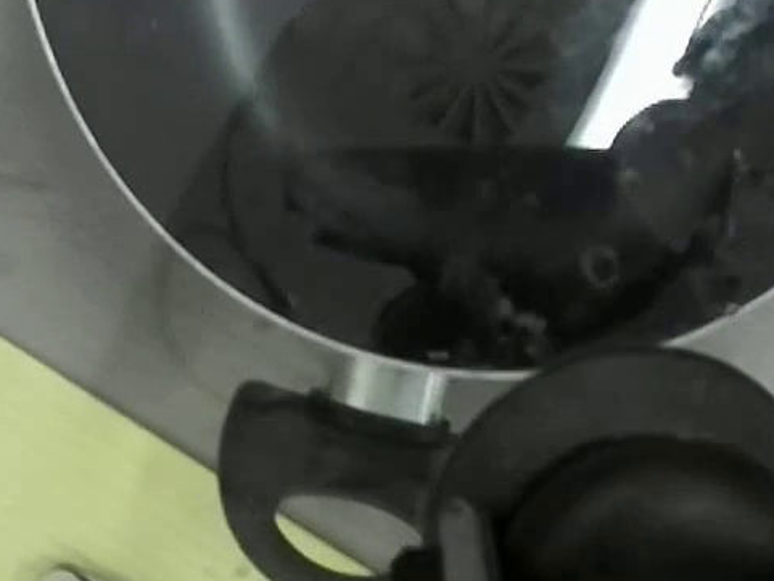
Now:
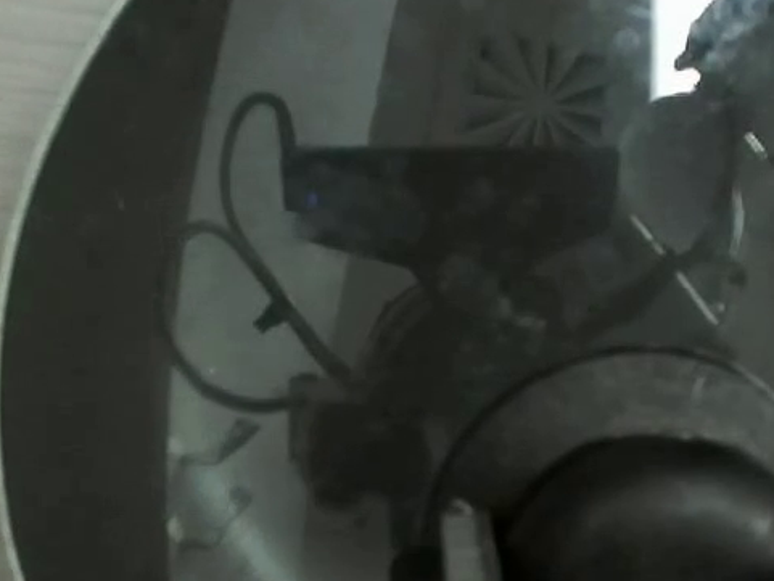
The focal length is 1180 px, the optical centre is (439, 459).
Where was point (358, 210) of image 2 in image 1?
moved
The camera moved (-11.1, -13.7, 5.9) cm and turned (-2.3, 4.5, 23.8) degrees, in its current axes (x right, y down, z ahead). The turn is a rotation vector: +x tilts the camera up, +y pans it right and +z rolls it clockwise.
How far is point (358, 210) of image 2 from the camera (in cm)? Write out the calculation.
In image 1: it moved, so can't triangulate
Depth ≈ 18.2 cm
